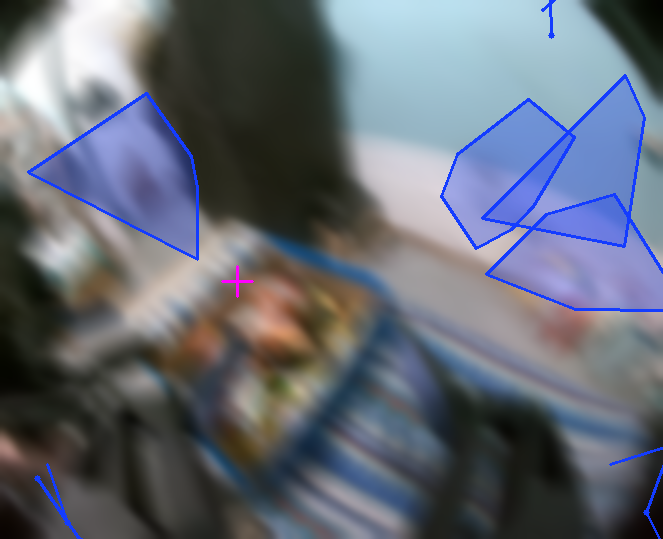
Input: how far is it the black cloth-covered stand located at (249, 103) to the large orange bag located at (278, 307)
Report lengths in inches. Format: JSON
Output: {"value_in": 23.2}
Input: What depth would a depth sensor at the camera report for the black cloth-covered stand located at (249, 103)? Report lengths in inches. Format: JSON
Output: {"value_in": 22.7}
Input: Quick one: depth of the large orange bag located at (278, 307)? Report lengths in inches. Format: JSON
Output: {"value_in": 11.7}
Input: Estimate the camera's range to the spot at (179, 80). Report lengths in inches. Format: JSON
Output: {"value_in": 18.8}
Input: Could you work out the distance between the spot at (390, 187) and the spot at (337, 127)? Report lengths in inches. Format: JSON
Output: {"value_in": 12.3}
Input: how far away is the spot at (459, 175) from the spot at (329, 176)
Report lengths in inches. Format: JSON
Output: {"value_in": 18.9}
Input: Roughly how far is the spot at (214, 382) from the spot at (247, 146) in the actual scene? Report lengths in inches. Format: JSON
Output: {"value_in": 27.6}
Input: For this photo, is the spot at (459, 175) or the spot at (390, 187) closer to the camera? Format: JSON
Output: {"value": "spot at (459, 175)"}
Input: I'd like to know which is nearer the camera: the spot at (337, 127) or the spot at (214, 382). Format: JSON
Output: {"value": "spot at (214, 382)"}
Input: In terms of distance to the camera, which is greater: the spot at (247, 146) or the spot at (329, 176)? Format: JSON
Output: {"value": "spot at (329, 176)"}
